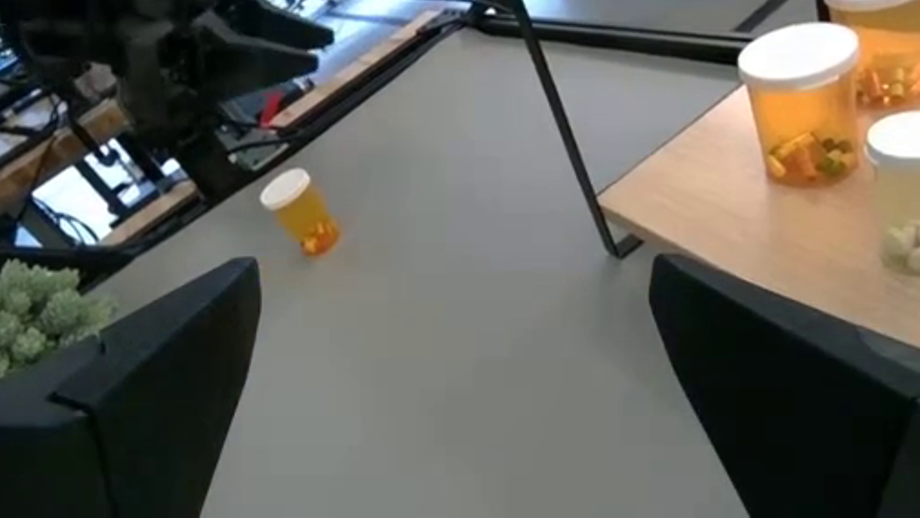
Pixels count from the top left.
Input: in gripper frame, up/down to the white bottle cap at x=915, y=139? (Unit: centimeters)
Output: Up 0.1 centimeters
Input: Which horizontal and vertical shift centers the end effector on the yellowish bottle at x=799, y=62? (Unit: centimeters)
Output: Right 15.6 centimeters / up 1.8 centimeters
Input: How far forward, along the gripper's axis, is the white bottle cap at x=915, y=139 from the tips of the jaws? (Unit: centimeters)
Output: Around 10.0 centimeters
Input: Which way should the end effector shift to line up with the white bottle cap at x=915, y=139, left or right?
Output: Right
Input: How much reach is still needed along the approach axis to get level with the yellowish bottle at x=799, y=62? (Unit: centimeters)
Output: Around 16.3 centimeters
